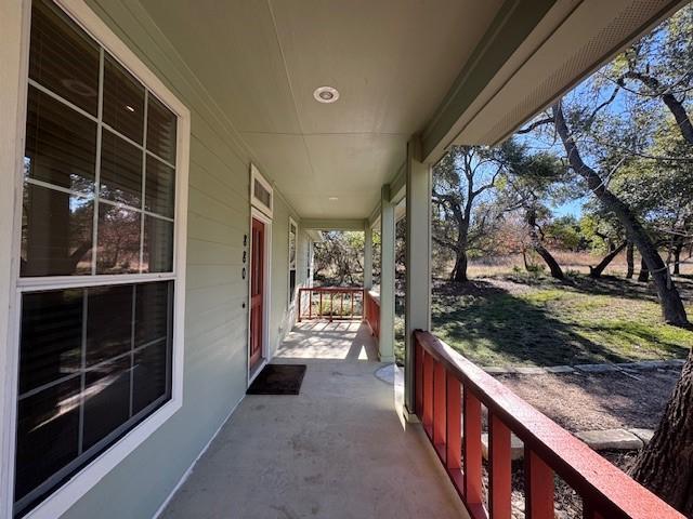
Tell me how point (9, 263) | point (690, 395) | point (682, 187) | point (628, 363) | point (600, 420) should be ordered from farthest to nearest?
point (628, 363)
point (682, 187)
point (600, 420)
point (690, 395)
point (9, 263)

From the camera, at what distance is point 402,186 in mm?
3934

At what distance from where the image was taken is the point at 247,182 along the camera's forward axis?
10.9 ft

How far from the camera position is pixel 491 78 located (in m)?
1.54

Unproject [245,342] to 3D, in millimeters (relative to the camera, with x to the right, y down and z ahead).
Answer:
(-1092, 893, 3385)

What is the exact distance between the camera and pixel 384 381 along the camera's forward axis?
12.7 ft

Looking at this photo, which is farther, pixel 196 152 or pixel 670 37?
pixel 670 37

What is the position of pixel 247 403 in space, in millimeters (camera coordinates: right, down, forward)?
(-994, 1450, 3148)

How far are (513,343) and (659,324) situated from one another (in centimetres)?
284

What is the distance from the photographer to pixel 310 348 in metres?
5.36

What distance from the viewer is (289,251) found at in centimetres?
621

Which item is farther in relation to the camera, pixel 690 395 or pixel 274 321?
pixel 274 321

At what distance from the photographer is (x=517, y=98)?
1.73 metres

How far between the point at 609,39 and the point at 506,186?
8893mm

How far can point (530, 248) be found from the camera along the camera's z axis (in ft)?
31.9

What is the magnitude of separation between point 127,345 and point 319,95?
1.89 metres

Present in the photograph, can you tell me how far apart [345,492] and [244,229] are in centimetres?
243

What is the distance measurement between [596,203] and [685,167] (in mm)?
3001

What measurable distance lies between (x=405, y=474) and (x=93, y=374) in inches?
75.5

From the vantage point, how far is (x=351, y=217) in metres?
7.79

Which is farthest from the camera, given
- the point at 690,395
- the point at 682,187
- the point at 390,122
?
the point at 682,187

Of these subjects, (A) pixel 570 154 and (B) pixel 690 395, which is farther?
(A) pixel 570 154

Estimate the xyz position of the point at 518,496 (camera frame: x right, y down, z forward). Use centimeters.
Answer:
(112, 155, 205)
